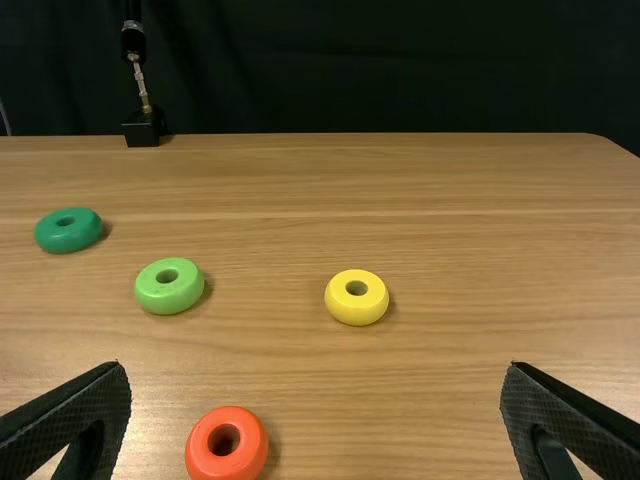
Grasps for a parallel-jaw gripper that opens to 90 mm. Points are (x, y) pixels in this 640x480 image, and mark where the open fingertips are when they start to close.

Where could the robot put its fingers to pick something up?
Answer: [[312, 299], [400, 309]]

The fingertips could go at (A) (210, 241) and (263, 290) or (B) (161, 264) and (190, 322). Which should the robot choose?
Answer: B

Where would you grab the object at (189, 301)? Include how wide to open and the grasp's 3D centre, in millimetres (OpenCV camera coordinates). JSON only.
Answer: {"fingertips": [[124, 306], [215, 278]], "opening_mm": 73, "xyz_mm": [-115, 41, 315]}

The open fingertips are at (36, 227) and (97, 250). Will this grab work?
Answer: Yes

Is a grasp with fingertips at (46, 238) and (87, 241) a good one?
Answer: No

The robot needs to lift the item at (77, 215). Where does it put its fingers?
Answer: [[25, 250], [113, 221]]

